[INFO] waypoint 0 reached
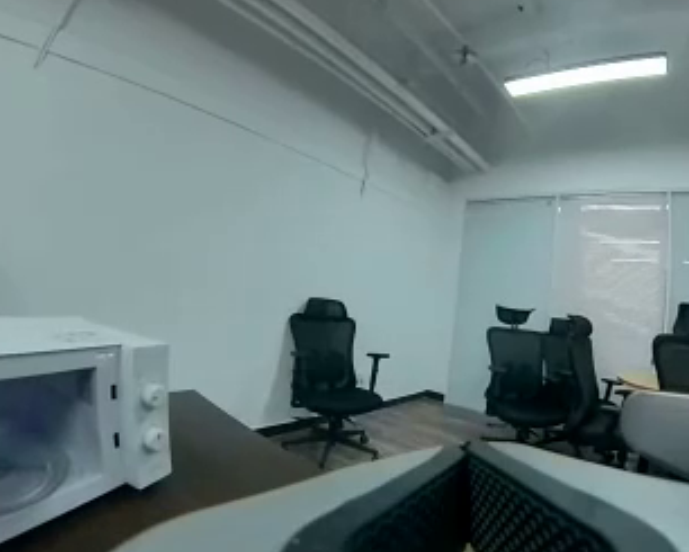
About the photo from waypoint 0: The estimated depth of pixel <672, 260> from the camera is 2.04 m.
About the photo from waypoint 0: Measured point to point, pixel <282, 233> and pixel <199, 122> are 0.91 m apart.
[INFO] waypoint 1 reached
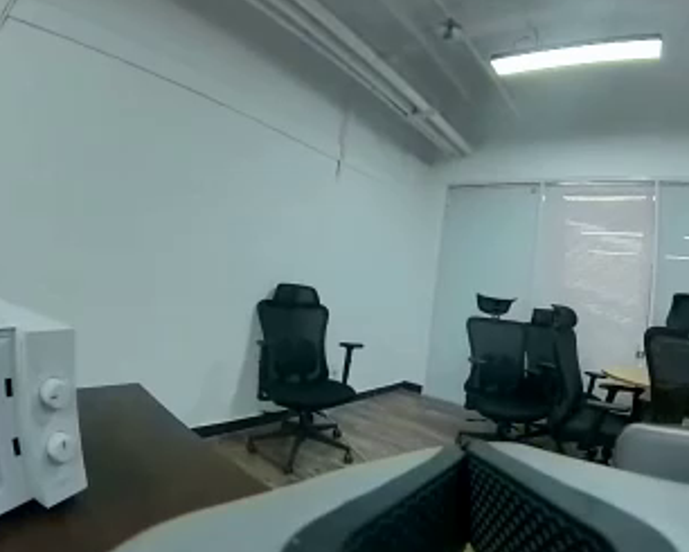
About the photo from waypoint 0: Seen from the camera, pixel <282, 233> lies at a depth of 2.54 m.
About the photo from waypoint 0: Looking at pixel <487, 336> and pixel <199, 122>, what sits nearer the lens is pixel <199, 122>.
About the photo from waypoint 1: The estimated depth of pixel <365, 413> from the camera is 2.91 m.
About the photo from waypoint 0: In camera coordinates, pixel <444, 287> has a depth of 3.84 m.
